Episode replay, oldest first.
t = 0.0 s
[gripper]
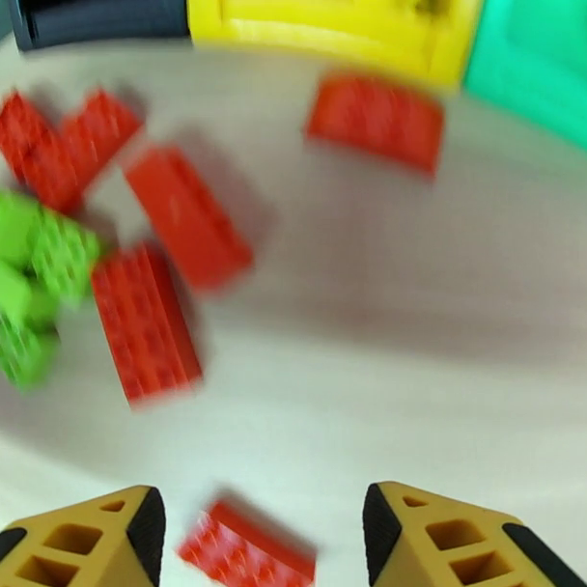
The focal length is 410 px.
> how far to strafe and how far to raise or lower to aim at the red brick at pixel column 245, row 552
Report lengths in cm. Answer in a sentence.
Relative to where the gripper currently aims, the red brick at pixel column 245, row 552 lies 0.7 centimeters to the left and 8.9 centimeters down.
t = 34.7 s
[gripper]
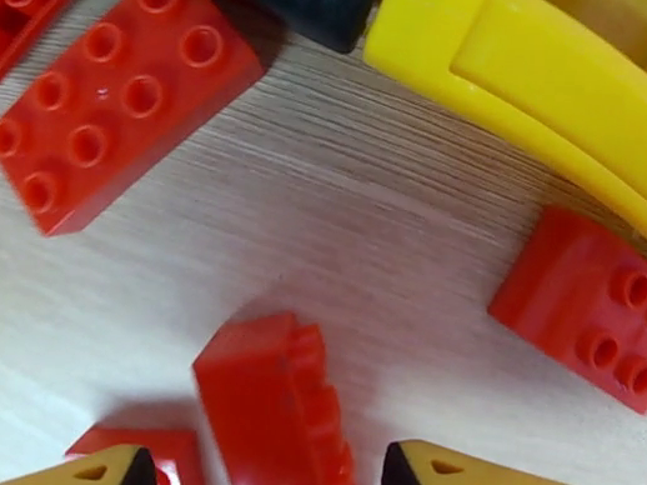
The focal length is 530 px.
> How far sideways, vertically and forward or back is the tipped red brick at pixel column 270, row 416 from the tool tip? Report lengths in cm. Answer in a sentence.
Expressed in the hand's own frame, the displacement to the tipped red brick at pixel column 270, row 416 is 0.0 centimeters to the left, 0.2 centimeters up and 1.2 centimeters forward.
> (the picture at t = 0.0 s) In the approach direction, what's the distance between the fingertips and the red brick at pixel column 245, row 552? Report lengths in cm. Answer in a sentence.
Depth-wise, along the approach, the red brick at pixel column 245, row 552 lies in front of the fingers by 3.2 centimeters.
